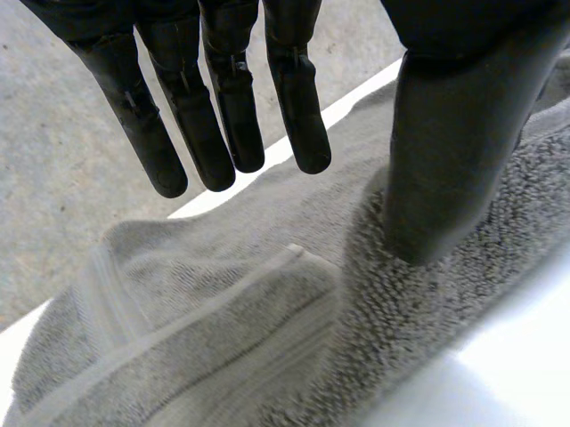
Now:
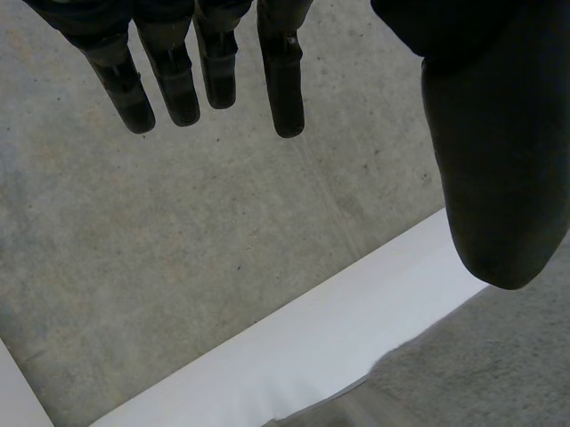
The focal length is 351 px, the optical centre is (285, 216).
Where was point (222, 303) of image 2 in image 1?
[46, 252]
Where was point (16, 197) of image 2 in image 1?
out of view
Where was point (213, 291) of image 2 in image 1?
[30, 239]
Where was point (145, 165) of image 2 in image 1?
out of view
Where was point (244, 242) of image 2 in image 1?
[65, 178]
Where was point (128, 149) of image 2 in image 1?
out of view
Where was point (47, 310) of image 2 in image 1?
out of view
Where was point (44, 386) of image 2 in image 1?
out of view
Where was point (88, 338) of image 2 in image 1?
out of view
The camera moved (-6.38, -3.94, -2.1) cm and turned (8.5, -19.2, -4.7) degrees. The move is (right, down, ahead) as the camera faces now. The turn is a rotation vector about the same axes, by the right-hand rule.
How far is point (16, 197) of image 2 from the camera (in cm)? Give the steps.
Match in image 1: out of view, so can't triangulate
Depth by eye ≈ 54.1 cm
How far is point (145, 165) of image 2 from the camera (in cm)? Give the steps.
Match in image 1: out of view, so can't triangulate
Depth by eye ≈ 58.9 cm
